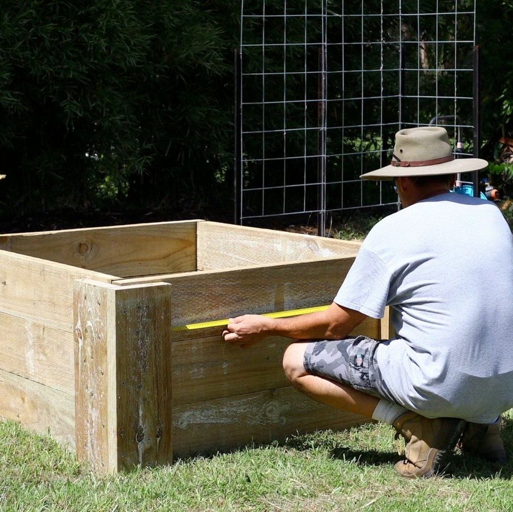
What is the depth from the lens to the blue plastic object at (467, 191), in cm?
1281.2
